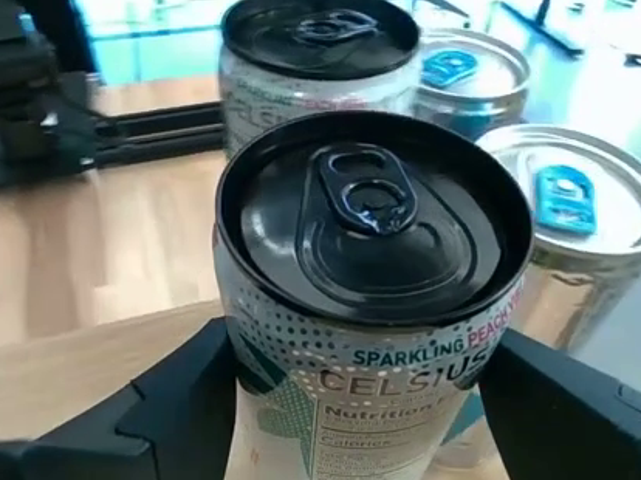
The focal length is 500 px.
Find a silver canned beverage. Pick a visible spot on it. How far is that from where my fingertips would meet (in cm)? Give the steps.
Where the fingertips would meet: at (371, 339), depth ≈ 10.9 cm
Silver canned beverage: at (599, 198), depth ≈ 12.5 cm
Forward = object depth − fingertip depth = 12.5 − 10.9 = 1.6 cm
Right of the fingertips ≈ 5.9 cm
Down from the fingertips ≈ -3.2 cm
Distance = √(forward² + right² + down²) = √(1.6² + 5.9² + (-3.2)²) = 6.9 cm
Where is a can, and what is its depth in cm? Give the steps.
Location: (321, 44)
Opposite edges: (219, 81), (419, 33)
Size in the image = √((419 − 219)² + (81 − 33)²) = 206 px
Actual size ≈ 5.6 cm
Distance from the camera = focal length × actual size ÷ size in the image = 500 × 5.6 ÷ 206 = 13.6 cm
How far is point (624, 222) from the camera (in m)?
0.121
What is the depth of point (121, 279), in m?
0.455
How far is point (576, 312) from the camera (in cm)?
12.6
